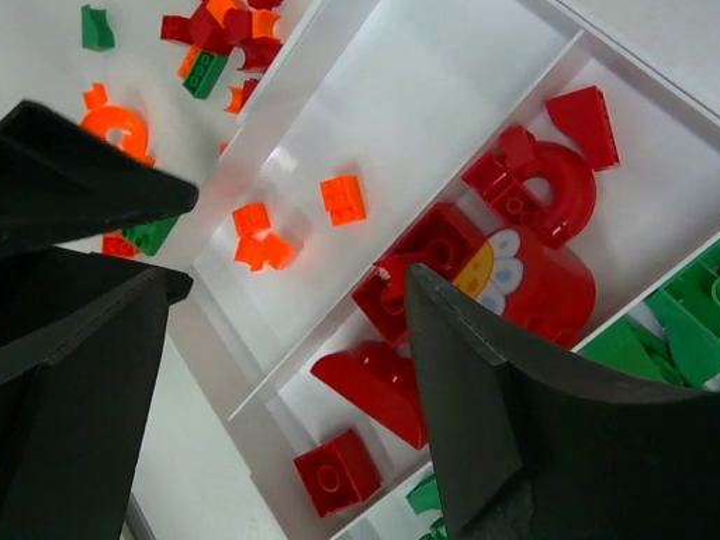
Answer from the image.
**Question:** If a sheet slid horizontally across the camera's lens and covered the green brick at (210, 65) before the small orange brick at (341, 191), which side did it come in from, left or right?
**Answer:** Left.

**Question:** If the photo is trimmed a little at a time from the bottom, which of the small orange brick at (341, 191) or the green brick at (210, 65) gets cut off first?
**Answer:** The small orange brick.

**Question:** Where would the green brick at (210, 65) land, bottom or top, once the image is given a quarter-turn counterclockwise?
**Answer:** Bottom.

